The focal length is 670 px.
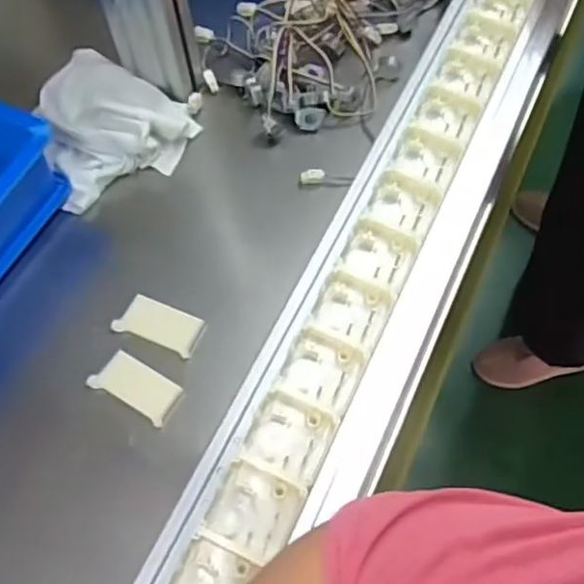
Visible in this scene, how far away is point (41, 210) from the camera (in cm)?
67.4

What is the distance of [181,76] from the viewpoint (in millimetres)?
736

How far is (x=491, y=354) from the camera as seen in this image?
139.5cm

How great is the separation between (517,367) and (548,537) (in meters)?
1.220

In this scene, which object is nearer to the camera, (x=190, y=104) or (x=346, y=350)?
(x=346, y=350)

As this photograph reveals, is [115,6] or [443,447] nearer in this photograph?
[115,6]

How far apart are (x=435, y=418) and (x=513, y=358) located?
0.768 ft

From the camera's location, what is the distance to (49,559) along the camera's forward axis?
0.565 m

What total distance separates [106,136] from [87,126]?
0.90 inches

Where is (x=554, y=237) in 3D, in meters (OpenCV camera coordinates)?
(0.440, -0.091, 1.104)

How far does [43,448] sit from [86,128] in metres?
0.332

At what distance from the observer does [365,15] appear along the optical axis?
790mm

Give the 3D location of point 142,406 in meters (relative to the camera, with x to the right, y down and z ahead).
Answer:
(-0.130, 0.099, 0.588)

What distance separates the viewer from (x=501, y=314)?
1472 millimetres

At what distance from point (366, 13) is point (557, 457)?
997mm

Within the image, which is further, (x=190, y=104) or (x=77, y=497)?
(x=190, y=104)

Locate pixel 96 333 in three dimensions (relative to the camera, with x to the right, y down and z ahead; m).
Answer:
(-0.179, 0.038, 0.621)

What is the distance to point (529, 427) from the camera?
139.2 centimetres

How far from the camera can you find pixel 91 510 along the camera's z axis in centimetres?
57.0

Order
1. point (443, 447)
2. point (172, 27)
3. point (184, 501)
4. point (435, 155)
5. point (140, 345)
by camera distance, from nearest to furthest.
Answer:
point (184, 501) < point (435, 155) < point (140, 345) < point (172, 27) < point (443, 447)

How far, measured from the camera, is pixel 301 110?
729 millimetres

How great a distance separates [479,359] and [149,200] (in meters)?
0.913

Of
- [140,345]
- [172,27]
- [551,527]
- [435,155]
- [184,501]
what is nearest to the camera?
[551,527]
